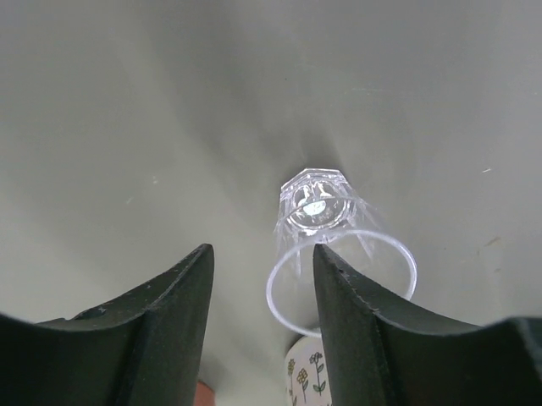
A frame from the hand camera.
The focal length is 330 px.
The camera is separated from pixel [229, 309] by 250 millimetres.
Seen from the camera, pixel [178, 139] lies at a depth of 178 millimetres.
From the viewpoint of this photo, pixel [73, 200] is 195 millimetres away.
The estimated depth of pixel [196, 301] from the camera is 110 millimetres.
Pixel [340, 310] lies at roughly 92 millimetres from the camera.
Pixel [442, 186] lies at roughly 200 millimetres from the camera.
